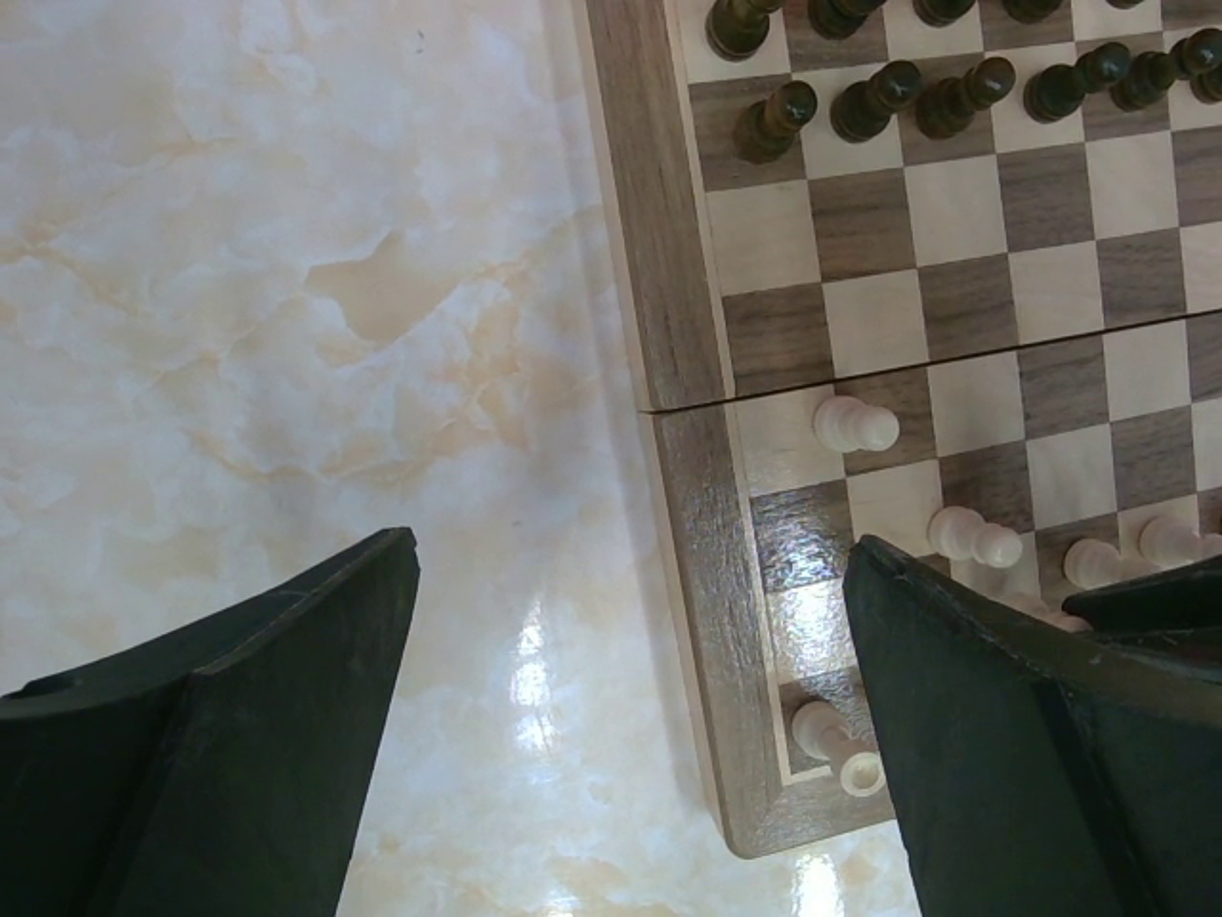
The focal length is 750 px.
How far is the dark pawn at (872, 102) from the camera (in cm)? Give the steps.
Actual span ≈ 2.7 cm
Edge pixels: (835, 131), (916, 70)
Apparent span = √((916 - 835)² + (131 - 70)²) = 101 px
Distance from the camera = focal length · actual span / apparent span = 750 · 2.7 / 101 = 20.0 cm
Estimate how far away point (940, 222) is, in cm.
22.1
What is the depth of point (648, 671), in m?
0.25
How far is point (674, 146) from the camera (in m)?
0.21
